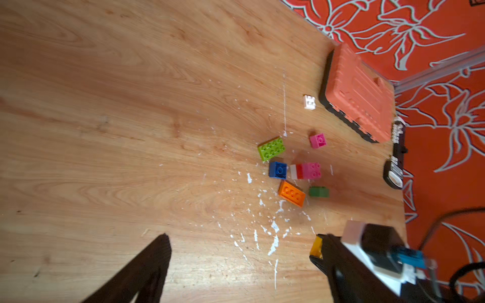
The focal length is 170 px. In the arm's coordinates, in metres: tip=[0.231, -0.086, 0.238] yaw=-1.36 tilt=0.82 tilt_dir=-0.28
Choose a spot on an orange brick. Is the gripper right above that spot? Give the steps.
Orange brick: at (288, 192)
Going straight down, the gripper lands at: (186, 206)
Offset right in the picture: about 0.213 m
Offset up in the picture: about 0.021 m
Picture right, in the arm's axes = (cos(yaw), sin(yaw)) = (cos(-1.36), sin(-1.36)) = (0.209, -0.978)
Picture up, in the arm's axes = (-sin(yaw), cos(yaw)) = (0.978, 0.209)
Move = offset right * picture right + offset up * picture up = 0.213 * (0.209, -0.978) + 0.021 * (0.978, 0.209) = (0.065, -0.204) m
Target = tip + move = (0.231, -0.086) + (0.065, -0.204) = (0.296, -0.290) m
Length of the move = sqrt(0.065^2 + (-0.204)^2) = 0.214 m
Lined up (within 0.02 m)? 0.214 >= 0.02, so no
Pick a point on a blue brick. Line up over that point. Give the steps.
Blue brick: at (276, 166)
Going straight down, the gripper lands at: (186, 206)
Offset right in the picture: about 0.180 m
Offset up in the picture: about 0.071 m
Picture right, in the arm's axes = (cos(yaw), sin(yaw)) = (cos(-1.36), sin(-1.36)) = (0.209, -0.978)
Picture up, in the arm's axes = (-sin(yaw), cos(yaw)) = (0.978, 0.209)
Move = offset right * picture right + offset up * picture up = 0.180 * (0.209, -0.978) + 0.071 * (0.978, 0.209) = (0.107, -0.161) m
Target = tip + move = (0.231, -0.086) + (0.107, -0.161) = (0.338, -0.247) m
Length of the move = sqrt(0.107^2 + (-0.161)^2) = 0.193 m
Lined up to begin with (within 0.02 m)? 0.193 >= 0.02, so no
